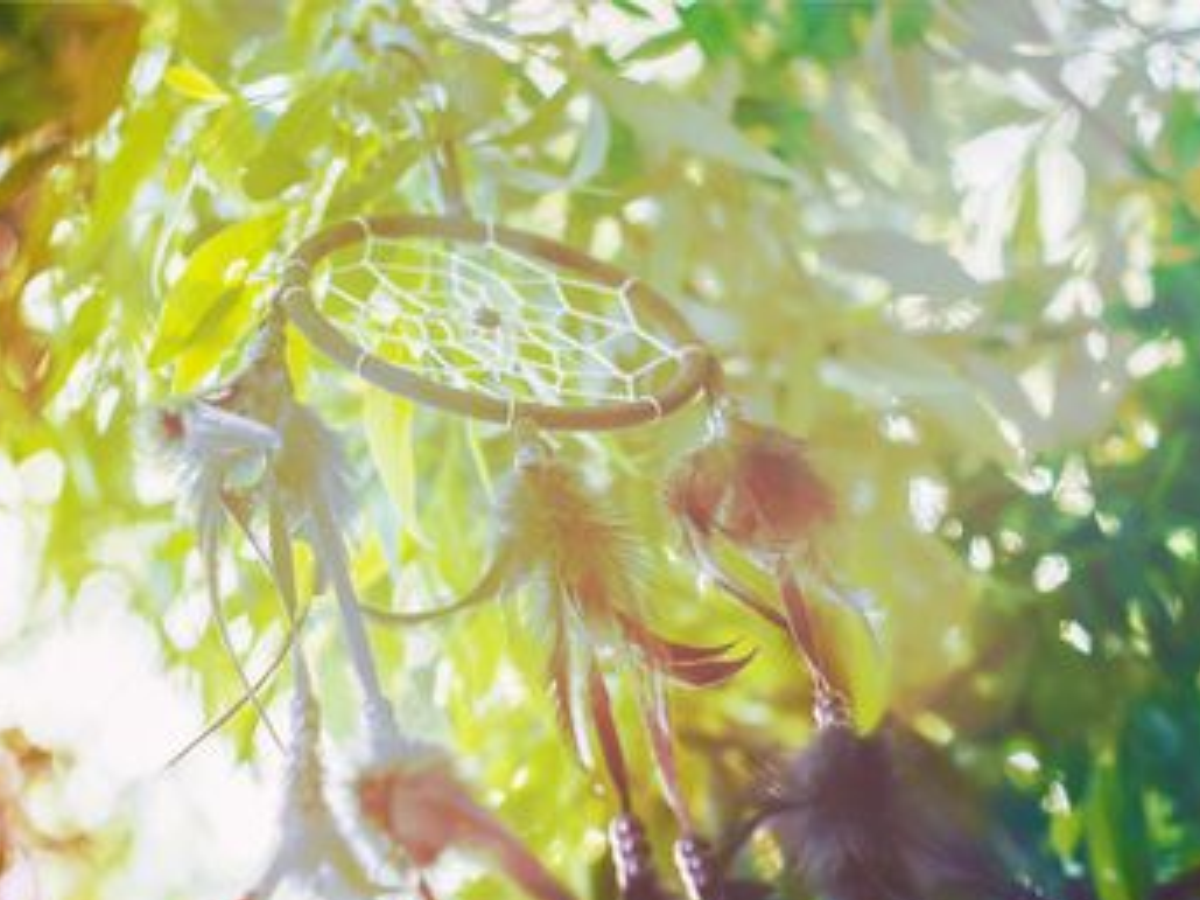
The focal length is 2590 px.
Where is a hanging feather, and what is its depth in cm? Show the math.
Pixel: (579, 583)
Opposite edges: (498, 509), (715, 684)
Apparent span = √((715 − 498)² + (684 − 509)²) = 279 px
Physical span ≈ 10.1 cm
Depth = focal length × physical span / apparent span = 2590 × 10.1 / 279 = 93.8 cm
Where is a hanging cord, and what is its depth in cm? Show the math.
Pixel: (320, 516)
Opposite edges: (288, 278), (390, 754)
Apparent span = √((390 − 288)² + (754 − 278)²) = 487 px
Physical span ≈ 17.5 cm
Depth = focal length × physical span / apparent span = 2590 × 17.5 / 487 = 93.1 cm
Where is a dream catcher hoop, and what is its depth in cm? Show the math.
Pixel: (495, 323)
Opposite edges: (288, 274), (715, 379)
Apparent span = √((715 − 288)² + (379 − 274)²) = 440 px
Physical span ≈ 17.1 cm
Depth = focal length × physical span / apparent span = 2590 × 17.1 / 440 = 100.7 cm
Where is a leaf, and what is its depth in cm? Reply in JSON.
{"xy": [1121, 859], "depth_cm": 102.1}
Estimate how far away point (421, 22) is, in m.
1.054
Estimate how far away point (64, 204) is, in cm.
113.1
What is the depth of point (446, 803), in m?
0.904
